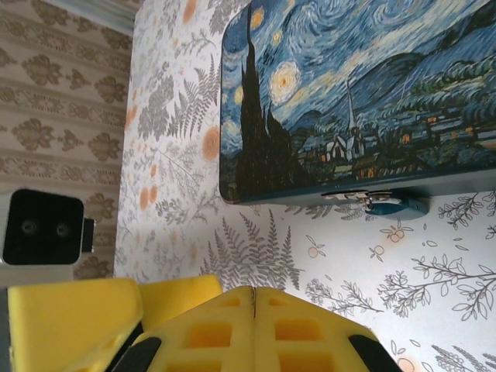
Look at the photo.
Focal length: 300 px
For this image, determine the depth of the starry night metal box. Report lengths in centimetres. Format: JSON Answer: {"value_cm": 14.0}
